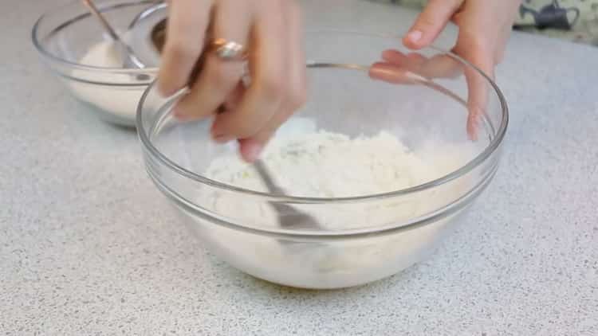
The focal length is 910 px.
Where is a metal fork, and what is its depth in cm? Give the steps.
Position in the image: (283, 209)
Edge pixels: (253, 162), (304, 228)
Size in pixels = √((304 − 253)² + (228 − 162)²) = 83 px
Physical size ≈ 4.9 cm
Distance from the camera = focal length × physical size / size in pixels = 910 × 4.9 / 83 = 53.7 cm
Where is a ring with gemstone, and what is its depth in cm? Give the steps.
Position in the image: (229, 49)
Edge pixels: (211, 44), (246, 56)
Size in pixels = √((246 − 211)² + (56 − 44)²) = 37 px
Physical size ≈ 2.1 cm
Distance from the camera = focal length × physical size / size in pixels = 910 × 2.1 / 37 = 51.6 cm
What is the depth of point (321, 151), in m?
0.726
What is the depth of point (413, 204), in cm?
53.2
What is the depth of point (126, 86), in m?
0.736
